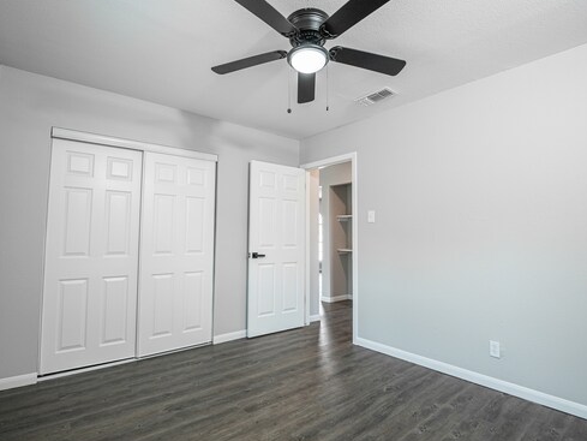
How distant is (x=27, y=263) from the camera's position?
2798mm

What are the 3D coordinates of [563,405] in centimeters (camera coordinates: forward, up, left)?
(250, -133, -195)

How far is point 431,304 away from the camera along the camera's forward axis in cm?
330

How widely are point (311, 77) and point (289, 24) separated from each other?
20.2 inches

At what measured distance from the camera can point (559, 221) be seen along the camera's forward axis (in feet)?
8.42

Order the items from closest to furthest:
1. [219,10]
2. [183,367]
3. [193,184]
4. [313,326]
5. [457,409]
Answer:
[219,10] < [457,409] < [183,367] < [193,184] < [313,326]

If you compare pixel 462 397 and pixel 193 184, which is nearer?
pixel 462 397

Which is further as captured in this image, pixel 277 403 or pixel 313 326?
pixel 313 326

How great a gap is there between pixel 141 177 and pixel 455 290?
328 centimetres

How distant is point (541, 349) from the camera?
2627 millimetres

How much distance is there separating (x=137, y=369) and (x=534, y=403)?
10.9ft

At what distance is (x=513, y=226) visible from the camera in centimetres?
280

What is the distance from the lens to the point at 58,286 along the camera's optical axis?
2953 millimetres

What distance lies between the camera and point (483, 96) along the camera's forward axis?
9.79ft

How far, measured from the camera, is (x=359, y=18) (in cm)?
168

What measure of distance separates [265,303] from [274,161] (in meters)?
1.88

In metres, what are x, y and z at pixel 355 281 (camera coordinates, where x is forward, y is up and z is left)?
(4.01, -0.72, -0.74)

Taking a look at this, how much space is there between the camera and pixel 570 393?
2.49m

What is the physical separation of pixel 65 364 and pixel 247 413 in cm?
180

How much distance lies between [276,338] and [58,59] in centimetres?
355

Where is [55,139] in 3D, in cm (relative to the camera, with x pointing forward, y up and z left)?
(296, 73, 216)

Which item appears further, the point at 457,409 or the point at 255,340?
the point at 255,340

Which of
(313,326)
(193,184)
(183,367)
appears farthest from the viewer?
(313,326)
